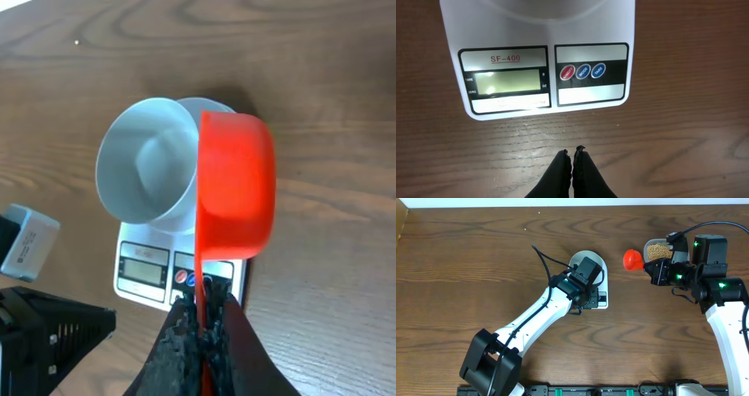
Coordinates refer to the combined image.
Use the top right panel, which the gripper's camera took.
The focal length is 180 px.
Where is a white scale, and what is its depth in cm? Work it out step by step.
Pixel: (538, 25)
Opposite edges: (452, 60), (632, 60)
Apparent span = 632 - 452 = 180 px
Actual span ≈ 15.1 cm
Distance from the camera = focal length * actual span / apparent span = 180 * 15.1 / 180 = 15.1 cm
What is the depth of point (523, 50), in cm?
14.4
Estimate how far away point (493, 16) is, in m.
0.132
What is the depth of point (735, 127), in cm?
24.7
